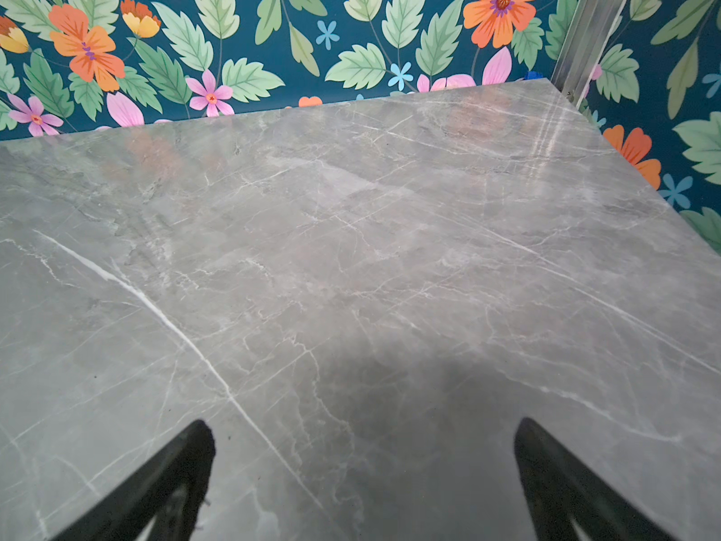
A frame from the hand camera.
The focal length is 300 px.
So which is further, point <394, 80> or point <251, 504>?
Point <394, 80>
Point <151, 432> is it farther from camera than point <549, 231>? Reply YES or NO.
NO
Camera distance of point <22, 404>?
Around 18.4cm
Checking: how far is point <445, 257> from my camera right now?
Around 22.3cm
